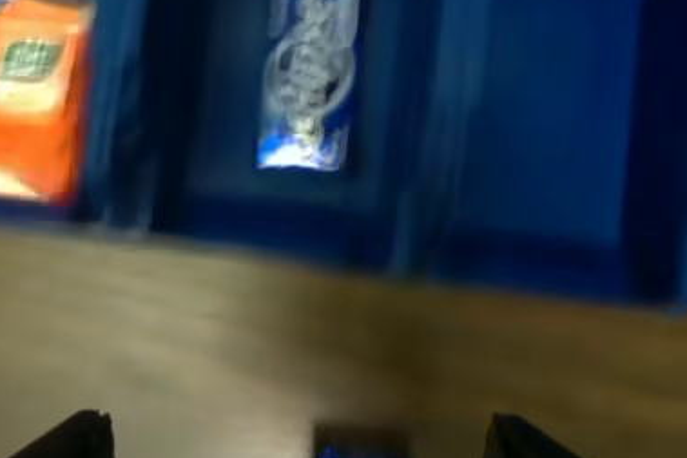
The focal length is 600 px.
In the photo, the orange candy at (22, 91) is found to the left of the gripper.
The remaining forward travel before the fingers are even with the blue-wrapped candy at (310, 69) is 15.0 cm.
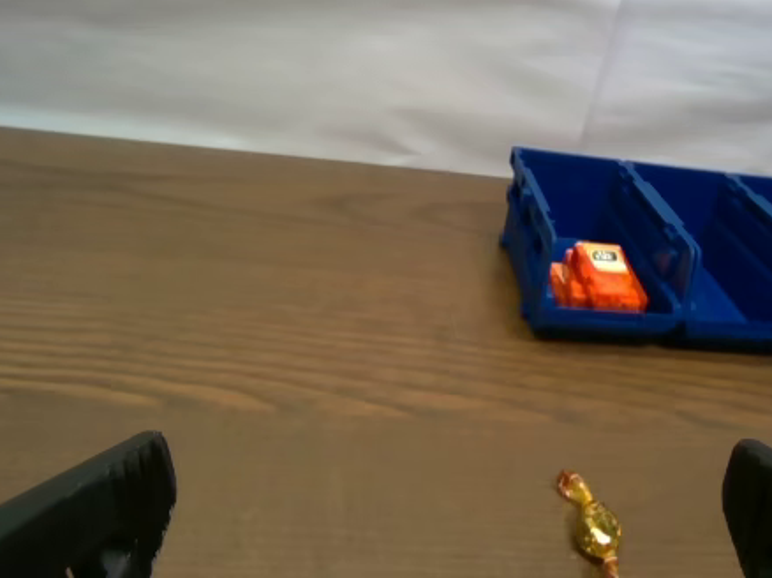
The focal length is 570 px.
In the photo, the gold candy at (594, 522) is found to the right of the gripper.
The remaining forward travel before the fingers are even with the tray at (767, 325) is 27.2 cm.
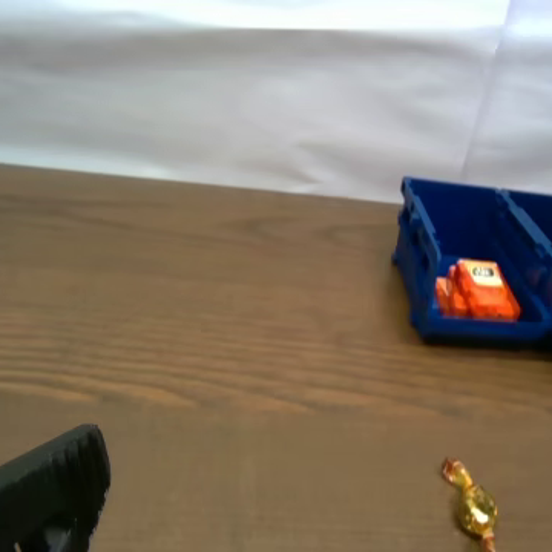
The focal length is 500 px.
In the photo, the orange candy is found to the right of the gripper.
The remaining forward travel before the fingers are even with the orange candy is 28.4 cm.
